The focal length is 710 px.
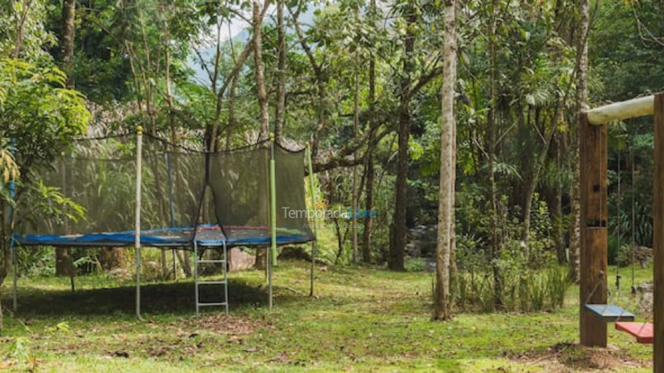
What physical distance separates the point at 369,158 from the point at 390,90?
1.38 m

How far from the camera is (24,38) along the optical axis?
9.87 m

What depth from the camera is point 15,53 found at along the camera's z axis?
743 centimetres

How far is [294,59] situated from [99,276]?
497cm

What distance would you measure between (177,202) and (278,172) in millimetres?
1291

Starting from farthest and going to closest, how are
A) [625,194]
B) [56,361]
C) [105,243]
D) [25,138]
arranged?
[625,194]
[105,243]
[25,138]
[56,361]

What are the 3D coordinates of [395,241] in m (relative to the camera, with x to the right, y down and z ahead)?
(1.21, 1.06, 13.75)

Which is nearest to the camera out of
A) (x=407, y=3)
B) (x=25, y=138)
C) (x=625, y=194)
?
(x=25, y=138)

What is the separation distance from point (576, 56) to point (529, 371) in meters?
6.26

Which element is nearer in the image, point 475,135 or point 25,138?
point 25,138

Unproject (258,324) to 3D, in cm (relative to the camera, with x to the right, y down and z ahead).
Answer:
(-78, 146, 757)

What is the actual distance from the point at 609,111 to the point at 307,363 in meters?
3.01

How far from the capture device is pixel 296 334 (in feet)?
22.8

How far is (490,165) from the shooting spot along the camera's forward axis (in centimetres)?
884

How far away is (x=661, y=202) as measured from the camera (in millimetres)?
4266

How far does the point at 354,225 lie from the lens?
47.8 ft

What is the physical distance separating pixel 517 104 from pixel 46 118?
8.79 metres

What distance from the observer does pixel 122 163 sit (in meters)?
8.66

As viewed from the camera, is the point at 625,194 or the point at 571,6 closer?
the point at 571,6

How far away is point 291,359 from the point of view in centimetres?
577

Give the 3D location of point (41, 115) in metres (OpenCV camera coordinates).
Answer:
(-2.80, -0.69, 6.89)

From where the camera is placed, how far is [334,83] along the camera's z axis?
13.2 meters

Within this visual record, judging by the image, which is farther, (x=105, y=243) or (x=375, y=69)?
(x=375, y=69)
